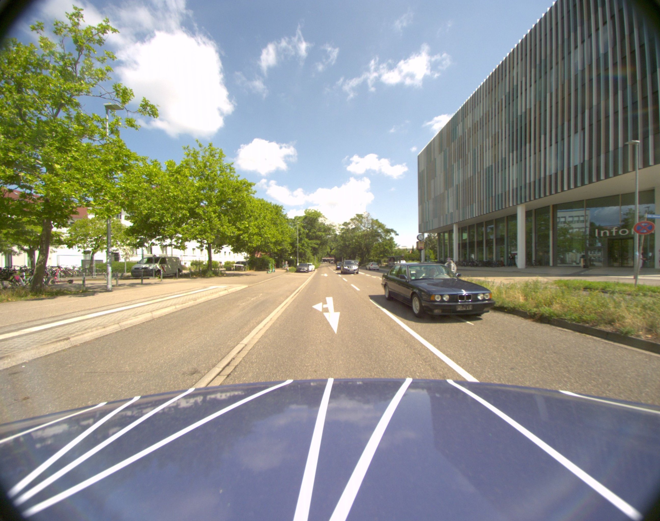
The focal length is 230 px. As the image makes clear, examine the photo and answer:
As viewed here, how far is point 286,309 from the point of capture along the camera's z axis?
27.4 feet

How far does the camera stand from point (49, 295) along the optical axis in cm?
934

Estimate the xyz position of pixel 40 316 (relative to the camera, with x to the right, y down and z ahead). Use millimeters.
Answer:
(-7832, 1436, 6234)

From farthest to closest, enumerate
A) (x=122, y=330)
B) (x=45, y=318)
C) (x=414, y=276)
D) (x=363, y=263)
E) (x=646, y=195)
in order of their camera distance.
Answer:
(x=363, y=263)
(x=646, y=195)
(x=414, y=276)
(x=45, y=318)
(x=122, y=330)

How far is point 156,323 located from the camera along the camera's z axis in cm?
624

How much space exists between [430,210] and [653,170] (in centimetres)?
3499

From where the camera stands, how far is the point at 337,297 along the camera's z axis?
10.5 m

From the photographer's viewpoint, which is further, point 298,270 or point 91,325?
point 298,270

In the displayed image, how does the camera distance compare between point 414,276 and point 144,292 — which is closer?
point 414,276

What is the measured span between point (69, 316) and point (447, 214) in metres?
50.1

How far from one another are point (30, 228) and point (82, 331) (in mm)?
9052

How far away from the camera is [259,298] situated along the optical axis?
10.7 m

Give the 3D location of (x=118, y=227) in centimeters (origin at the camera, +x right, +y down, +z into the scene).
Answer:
(-2237, -376, 2436)

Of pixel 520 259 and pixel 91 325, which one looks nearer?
pixel 91 325

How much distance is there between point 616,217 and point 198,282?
41.6 m

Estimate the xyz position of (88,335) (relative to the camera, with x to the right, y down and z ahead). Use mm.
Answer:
(-4977, 1492, 4745)

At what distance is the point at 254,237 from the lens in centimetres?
2220

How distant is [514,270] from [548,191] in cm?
904

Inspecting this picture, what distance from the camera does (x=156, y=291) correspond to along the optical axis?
37.5ft

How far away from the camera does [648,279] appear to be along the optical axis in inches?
593

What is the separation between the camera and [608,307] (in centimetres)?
436

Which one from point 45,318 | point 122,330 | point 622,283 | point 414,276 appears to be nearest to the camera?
point 122,330

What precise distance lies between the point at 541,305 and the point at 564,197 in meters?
29.7
